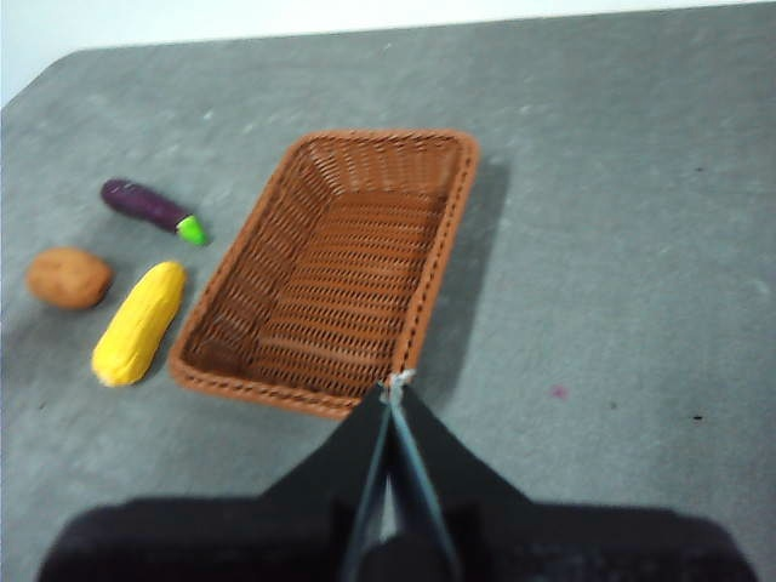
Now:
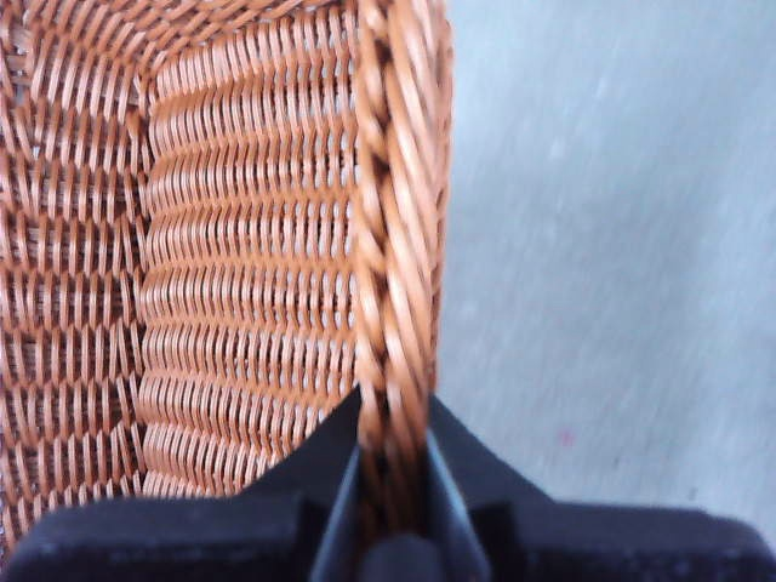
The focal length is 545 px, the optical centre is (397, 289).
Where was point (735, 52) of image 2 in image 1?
[627, 62]
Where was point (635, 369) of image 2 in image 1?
[603, 315]
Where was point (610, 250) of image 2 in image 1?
[556, 225]
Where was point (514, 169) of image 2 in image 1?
hidden
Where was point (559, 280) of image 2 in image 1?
[515, 258]
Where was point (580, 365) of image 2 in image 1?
[550, 323]
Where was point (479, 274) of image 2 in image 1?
hidden
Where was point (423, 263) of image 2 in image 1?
moved
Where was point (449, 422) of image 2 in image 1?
on the gripper
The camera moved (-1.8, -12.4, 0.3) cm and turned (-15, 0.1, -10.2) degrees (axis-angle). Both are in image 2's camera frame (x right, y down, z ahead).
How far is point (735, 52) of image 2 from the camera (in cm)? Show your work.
Match in image 1: (627, 62)
Lens distortion: small
Without the rotation = (627, 62) rotated by (15, -0.1, 10.2) degrees = (717, -74)
Shift in y = -74 - 52 = -126 px
Pixels from centre = -74 - 289 = -363 px
Depth = (focal length · move down - pixels from centre · move ahead) / shift = (545 · (-12.4) - (-363) · 0.3) / (-126) = (-6758 - (-108.9)) / (-126) = -6649.1 / (-126) = 52.8 cm
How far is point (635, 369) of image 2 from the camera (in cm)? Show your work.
Match in image 1: (603, 315)
Lens distortion: small
Without the rotation = (603, 315) rotated by (15, -0.1, 10.2) degrees = (609, 208)
Shift in y = 208 - 369 = -161 px
Pixels from centre = 208 - 289 = -81 px
Depth = (focal length · move down - pixels from centre · move ahead) / shift = (545 · (-12.4) - (-81) · 0.3) / (-161) = (-6758 - (-24.3)) / (-161) = -6733.7 / (-161) = 41.8 cm
